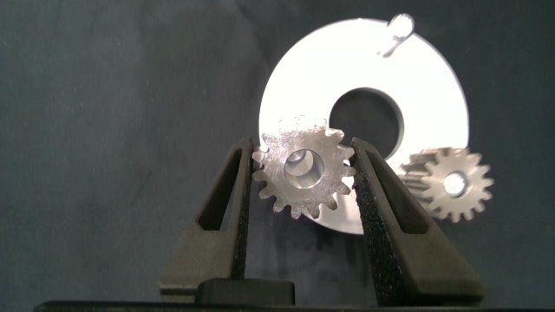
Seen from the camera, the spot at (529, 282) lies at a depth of 197 millimeters.
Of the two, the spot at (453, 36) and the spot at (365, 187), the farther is the spot at (453, 36).
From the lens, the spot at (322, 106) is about 180 millimeters away.
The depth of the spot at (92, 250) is 174 millimeters.
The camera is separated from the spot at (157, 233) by 178 millimeters.
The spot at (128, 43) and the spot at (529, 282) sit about 318 millimeters from each other.
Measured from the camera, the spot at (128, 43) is 180 millimeters away.
